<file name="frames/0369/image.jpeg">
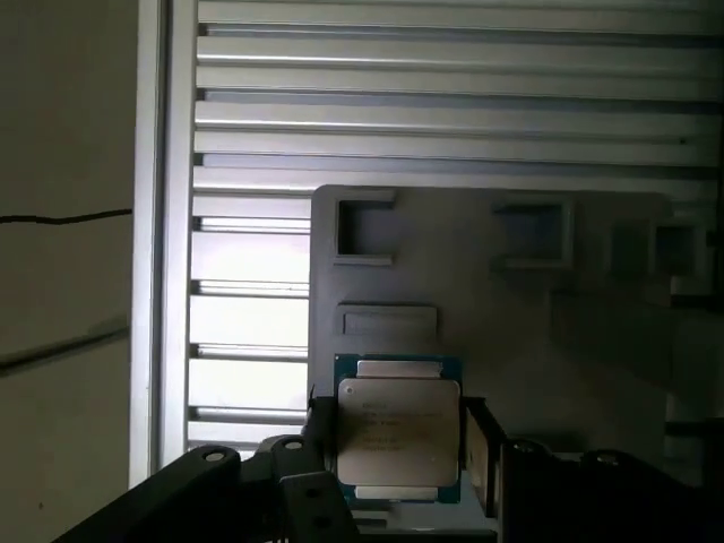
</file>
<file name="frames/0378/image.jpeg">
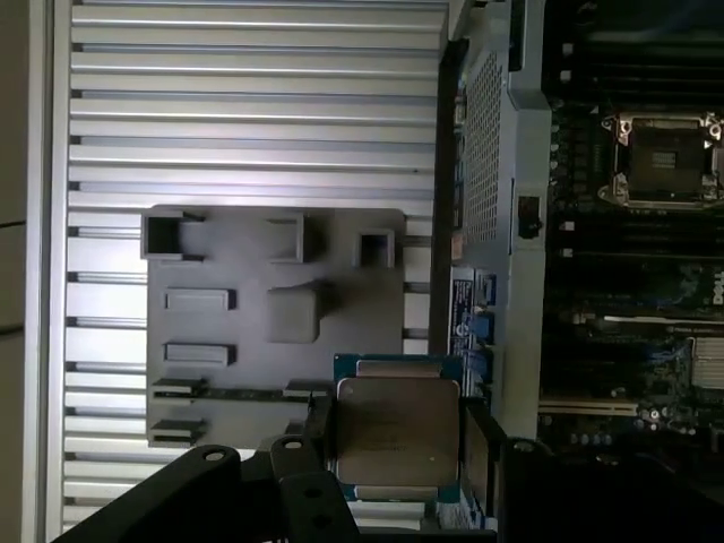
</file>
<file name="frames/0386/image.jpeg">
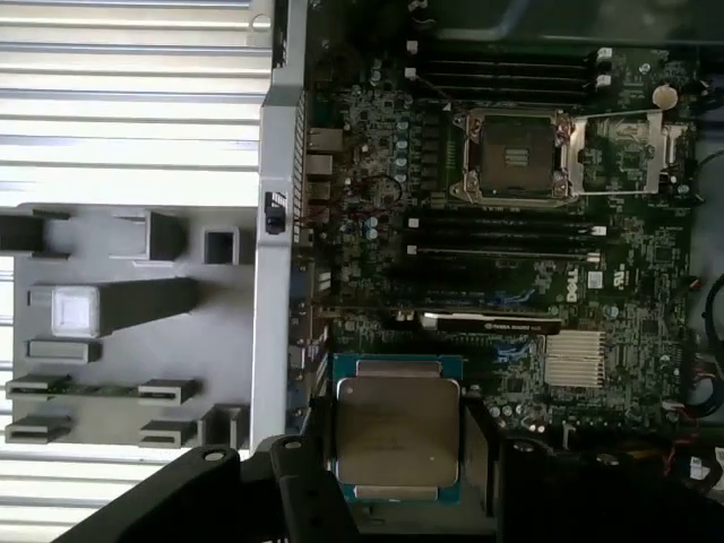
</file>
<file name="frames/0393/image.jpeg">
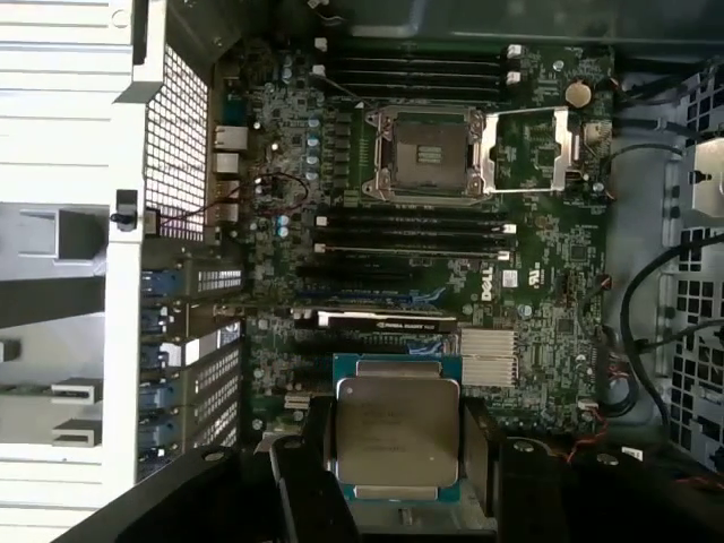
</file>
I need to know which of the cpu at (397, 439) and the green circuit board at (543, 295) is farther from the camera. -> the green circuit board
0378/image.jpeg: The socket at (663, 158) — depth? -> 35.2 centimeters
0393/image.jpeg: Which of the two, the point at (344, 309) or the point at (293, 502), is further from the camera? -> the point at (344, 309)
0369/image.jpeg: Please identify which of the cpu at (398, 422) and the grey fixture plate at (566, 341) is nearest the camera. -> the cpu
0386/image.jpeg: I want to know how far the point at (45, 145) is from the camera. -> 38.6 centimeters
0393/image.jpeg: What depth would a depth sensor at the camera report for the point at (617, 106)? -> 36.4 centimeters
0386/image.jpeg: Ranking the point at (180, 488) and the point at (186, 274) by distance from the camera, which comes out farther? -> the point at (186, 274)
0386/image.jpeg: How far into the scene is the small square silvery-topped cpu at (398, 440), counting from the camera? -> 15.6 centimeters
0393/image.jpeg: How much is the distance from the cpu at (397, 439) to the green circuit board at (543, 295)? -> 24.4 centimeters
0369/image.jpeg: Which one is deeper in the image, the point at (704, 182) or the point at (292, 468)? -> the point at (704, 182)
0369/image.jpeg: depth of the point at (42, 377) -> 113.3 centimeters
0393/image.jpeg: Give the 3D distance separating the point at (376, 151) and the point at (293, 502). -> 29.7 centimeters
